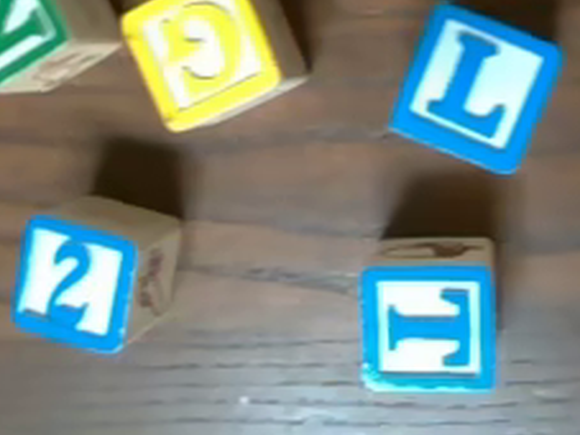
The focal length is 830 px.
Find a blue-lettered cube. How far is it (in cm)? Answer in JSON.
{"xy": [479, 85], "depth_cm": 18.2}
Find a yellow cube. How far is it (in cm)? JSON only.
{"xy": [205, 34], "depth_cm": 19.0}
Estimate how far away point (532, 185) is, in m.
0.213
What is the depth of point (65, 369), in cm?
24.0
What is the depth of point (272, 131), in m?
0.222
